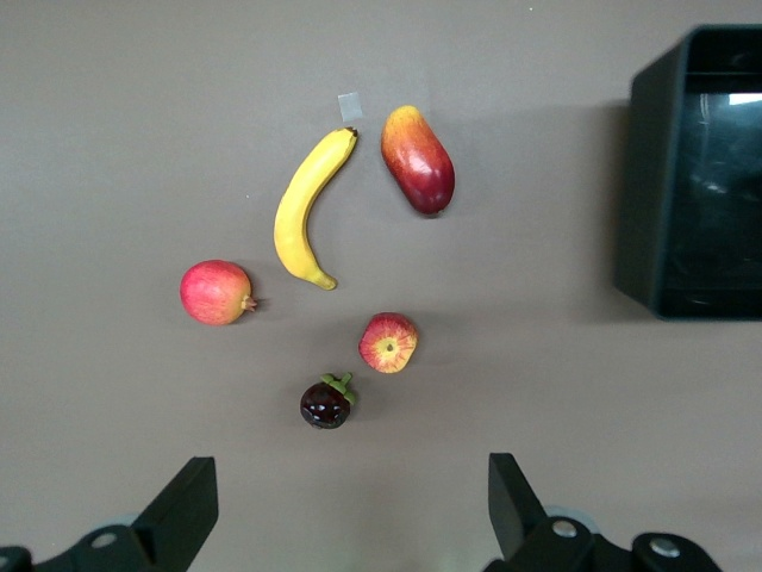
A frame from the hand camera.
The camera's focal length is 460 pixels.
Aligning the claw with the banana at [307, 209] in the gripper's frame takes 8.0 cm to the left and 12.4 cm up.
